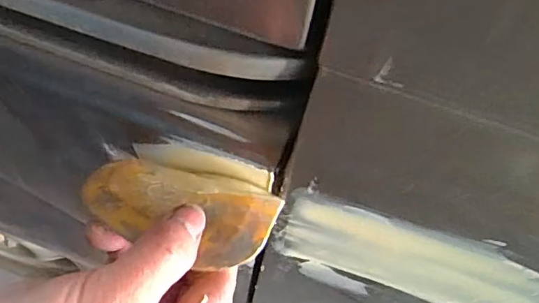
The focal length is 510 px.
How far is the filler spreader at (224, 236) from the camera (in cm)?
25.7
